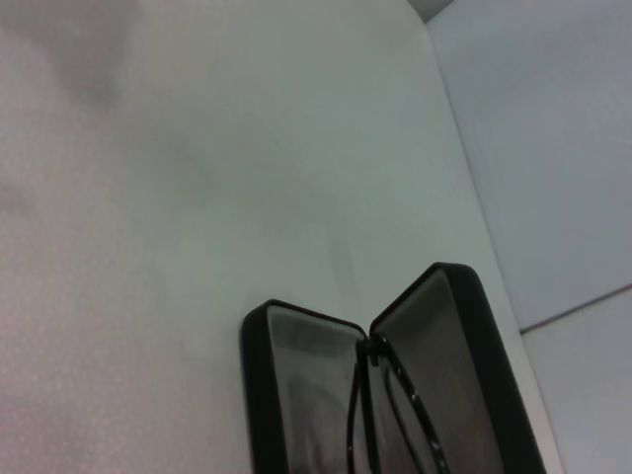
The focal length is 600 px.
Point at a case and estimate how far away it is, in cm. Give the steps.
Pixel: (418, 395)
Edges: (245, 393), (508, 366)
Size in pixels = sqrt((508 - 245)^2 + (393 - 366)^2) = 264 px
Actual size ≈ 9.3 cm
Depth = focal length * actual size / size in pixels = 600 * 9.3 / 264 = 21.1 cm
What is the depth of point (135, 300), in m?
0.196
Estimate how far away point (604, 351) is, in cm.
40.5
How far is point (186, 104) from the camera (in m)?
0.263
